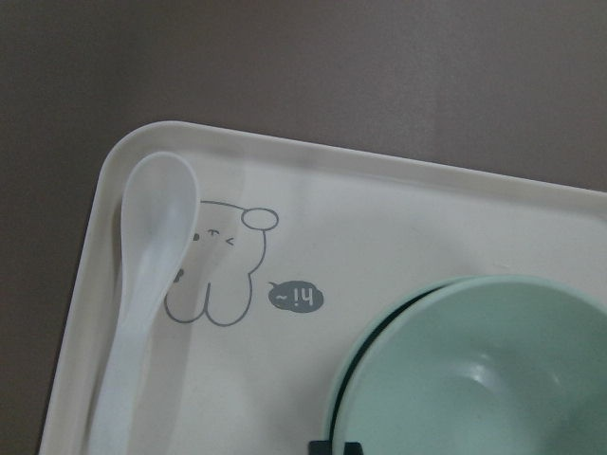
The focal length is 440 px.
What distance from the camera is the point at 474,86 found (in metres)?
0.27

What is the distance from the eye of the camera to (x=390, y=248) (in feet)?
0.79

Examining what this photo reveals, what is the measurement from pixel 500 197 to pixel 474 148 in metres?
0.03

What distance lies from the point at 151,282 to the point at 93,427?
6.6cm

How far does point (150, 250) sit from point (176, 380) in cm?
6.4

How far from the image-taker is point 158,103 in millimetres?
240

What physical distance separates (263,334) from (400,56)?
18.2 centimetres

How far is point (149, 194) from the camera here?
21.5cm

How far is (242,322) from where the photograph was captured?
0.22m

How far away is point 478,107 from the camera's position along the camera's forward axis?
269 millimetres

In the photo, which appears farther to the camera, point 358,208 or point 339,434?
point 358,208

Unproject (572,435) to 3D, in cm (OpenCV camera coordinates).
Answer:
(11.9, 9.1, 19.4)

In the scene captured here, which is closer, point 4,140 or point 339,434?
point 339,434

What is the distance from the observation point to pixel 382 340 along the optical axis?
0.644 ft

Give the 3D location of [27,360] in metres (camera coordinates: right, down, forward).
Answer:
(-0.130, 0.061, 0.206)

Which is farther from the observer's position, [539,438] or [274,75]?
[274,75]

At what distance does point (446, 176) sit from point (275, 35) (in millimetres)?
128

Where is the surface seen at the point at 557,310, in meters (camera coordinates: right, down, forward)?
(0.108, 0.034, 0.188)

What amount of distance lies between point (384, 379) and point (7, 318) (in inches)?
7.05

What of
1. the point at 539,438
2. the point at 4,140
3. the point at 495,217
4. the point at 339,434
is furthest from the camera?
the point at 495,217

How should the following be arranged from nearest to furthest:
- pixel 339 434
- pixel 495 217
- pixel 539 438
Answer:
pixel 339 434, pixel 539 438, pixel 495 217

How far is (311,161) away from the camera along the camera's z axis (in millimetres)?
242

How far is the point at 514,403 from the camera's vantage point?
206mm
